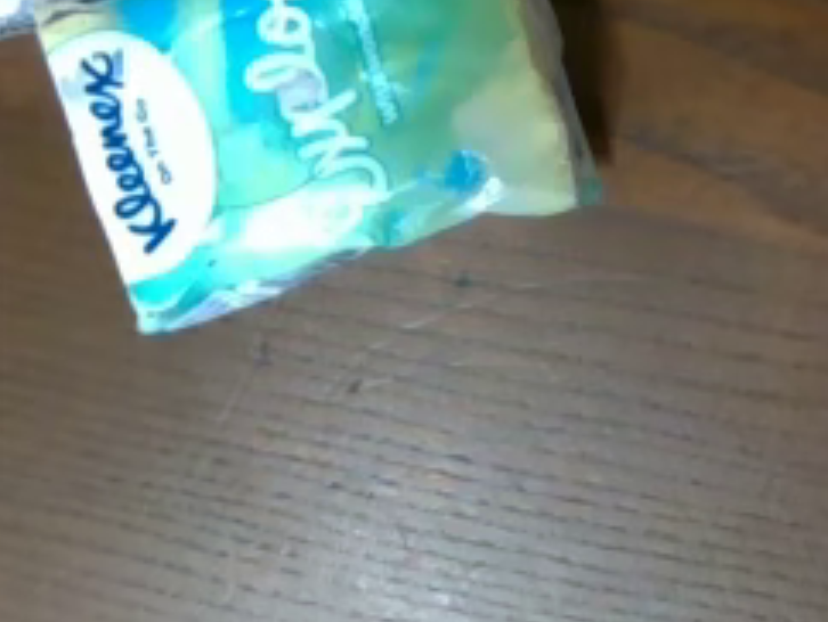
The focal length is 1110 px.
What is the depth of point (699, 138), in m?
0.18
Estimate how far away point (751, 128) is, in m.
0.18
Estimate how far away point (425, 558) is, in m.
0.20
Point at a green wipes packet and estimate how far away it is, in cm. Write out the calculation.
Pixel: (316, 97)
Edges: (81, 160), (549, 17)
Size in pixels = √((549 − 81)² + (160 − 17)²) = 489 px
True size ≈ 7.2 cm
Distance from the camera = focal length × true size ÷ size in pixels = 1110 × 7.2 ÷ 489 = 16.3 cm
